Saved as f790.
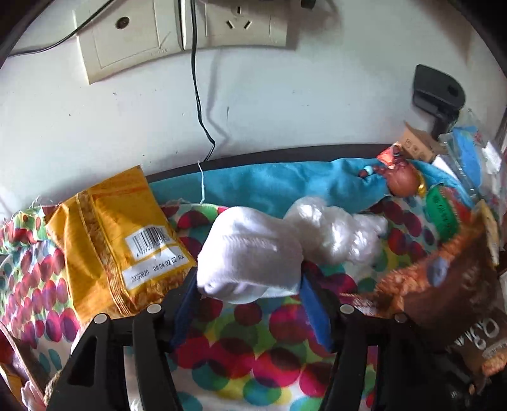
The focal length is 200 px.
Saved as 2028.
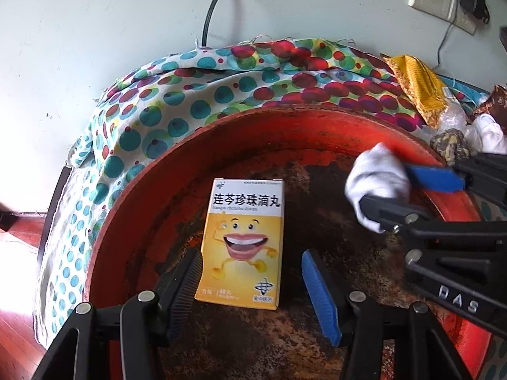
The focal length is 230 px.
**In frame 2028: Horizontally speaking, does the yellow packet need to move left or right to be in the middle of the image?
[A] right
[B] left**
B

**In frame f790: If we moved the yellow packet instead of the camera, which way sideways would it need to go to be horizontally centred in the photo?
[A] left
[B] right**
B

